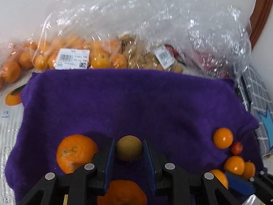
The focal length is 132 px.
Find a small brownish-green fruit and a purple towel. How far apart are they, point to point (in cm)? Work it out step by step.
Small brownish-green fruit: pixel (129, 148), depth ≈ 11.3 cm
Purple towel: pixel (131, 105), depth ≈ 17.6 cm
Gap in the image plane ≈ 4.0 cm
Depth gap = 17.6 − 11.3 = 6.3 cm
Total distance = √(gap in the image plane² + depth gap²) = √(4.0² + 6.3²) = 7.5 cm
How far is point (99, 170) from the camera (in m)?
0.075
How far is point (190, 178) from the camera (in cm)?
6.7
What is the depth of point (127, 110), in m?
0.172
